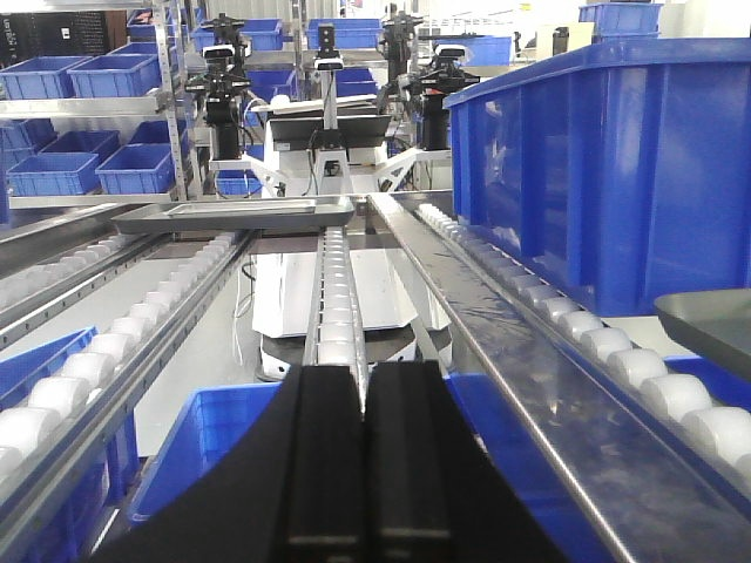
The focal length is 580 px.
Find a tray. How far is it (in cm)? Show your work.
Position in the image: (335, 210)
Edge pixels: (114, 220), (353, 210)
Size in pixels = sqrt((353 - 114)**2 + (220 - 210)**2) = 239 px
Actual size ~ 33.1 cm
Distance = focal length * actual size / size in pixels = 580 * 33.1 / 239 = 80.3 cm
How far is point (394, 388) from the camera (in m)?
0.10
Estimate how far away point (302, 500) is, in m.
0.08
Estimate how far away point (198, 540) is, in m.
0.07
